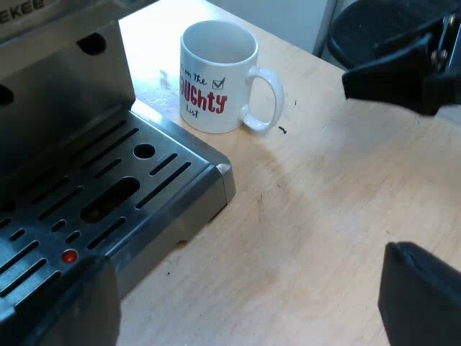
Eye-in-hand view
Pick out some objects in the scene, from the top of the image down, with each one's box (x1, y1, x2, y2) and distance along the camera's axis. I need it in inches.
1. silver espresso machine: [0, 0, 235, 346]; 14.1 in
2. black round stool: [327, 0, 459, 68]; 39.7 in
3. white mug: [180, 20, 284, 133]; 16.8 in

